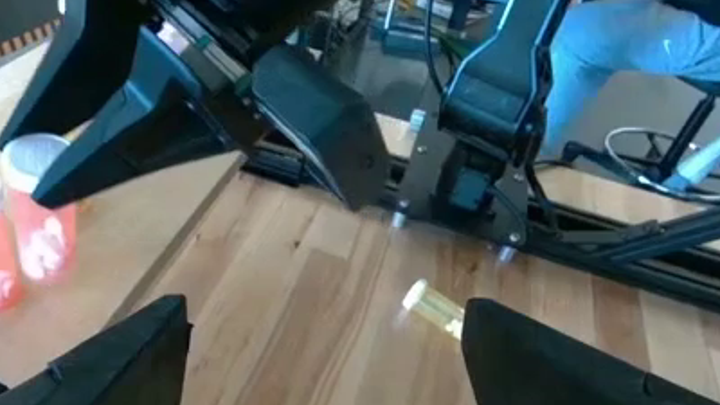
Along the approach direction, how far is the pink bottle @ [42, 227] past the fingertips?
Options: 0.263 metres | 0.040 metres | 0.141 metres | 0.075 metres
0.141 metres
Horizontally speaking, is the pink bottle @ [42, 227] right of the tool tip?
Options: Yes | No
No
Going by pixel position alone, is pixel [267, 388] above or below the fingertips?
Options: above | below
below
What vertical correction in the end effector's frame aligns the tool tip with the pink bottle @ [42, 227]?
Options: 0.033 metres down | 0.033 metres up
0.033 metres down
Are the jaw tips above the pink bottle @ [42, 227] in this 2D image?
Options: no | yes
no
